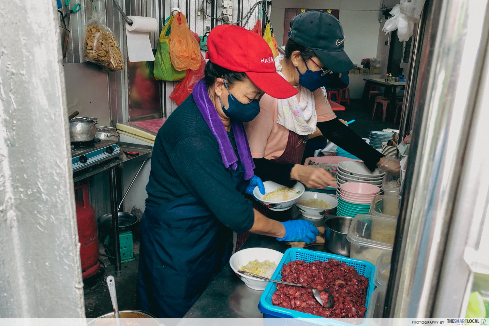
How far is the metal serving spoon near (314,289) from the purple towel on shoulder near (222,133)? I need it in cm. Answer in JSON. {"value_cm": 59.1}
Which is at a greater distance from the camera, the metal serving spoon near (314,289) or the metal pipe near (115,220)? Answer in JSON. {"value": "metal pipe"}
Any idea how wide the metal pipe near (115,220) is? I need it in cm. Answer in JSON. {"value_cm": 3.4}
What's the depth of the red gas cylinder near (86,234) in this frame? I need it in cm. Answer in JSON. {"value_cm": 274.7}
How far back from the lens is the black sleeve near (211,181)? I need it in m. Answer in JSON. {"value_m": 1.571}
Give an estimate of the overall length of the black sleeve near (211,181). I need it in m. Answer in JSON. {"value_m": 0.355}
